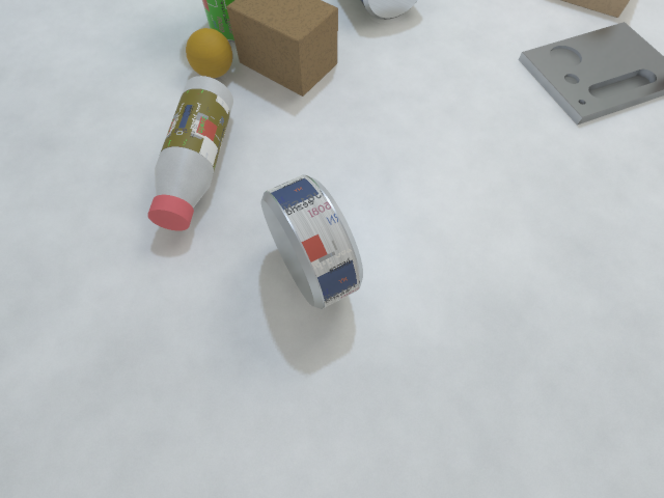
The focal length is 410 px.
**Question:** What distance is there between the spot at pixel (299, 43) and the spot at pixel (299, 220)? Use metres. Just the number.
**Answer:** 0.191

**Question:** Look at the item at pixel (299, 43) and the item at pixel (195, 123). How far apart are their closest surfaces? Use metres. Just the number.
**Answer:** 0.054

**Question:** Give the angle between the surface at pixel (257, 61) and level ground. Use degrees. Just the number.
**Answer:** 90

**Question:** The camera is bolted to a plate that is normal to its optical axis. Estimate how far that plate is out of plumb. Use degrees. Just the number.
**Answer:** 63

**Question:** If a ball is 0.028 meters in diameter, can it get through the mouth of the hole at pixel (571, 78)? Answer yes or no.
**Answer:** no

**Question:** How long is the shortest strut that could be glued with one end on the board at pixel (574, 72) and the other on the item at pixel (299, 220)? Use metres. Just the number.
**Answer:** 0.263

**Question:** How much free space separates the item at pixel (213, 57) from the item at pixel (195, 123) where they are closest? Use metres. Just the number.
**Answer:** 0.033

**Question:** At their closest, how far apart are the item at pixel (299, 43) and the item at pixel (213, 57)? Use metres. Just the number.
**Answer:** 0.005

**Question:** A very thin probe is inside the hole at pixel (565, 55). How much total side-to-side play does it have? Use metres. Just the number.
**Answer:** 0.031

